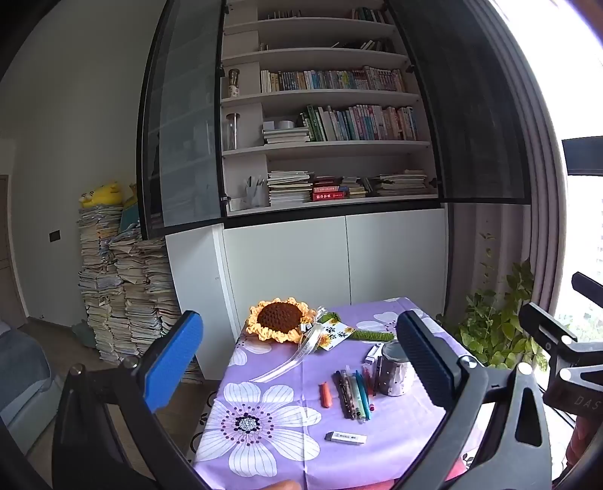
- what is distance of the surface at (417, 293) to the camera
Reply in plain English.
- The camera is separated from the surface at (417, 293) by 103.1 centimeters.
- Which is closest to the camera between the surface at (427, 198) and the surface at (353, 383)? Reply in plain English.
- In this photo, of the surface at (427, 198) and the surface at (353, 383), the one closer to the camera is the surface at (353, 383).
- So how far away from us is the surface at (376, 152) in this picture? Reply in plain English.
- The range from the camera to the surface at (376, 152) is 113.8 centimeters.
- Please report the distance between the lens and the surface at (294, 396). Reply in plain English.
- The distance between the lens and the surface at (294, 396) is 39.0 centimeters.
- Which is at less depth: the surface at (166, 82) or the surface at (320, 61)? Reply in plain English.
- Looking at the surface at (166, 82) and the surface at (320, 61), the camera sits closer to the surface at (166, 82).
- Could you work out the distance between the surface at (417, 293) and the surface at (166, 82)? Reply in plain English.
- The actual distance between the surface at (417, 293) and the surface at (166, 82) is close to 132.6 centimeters.
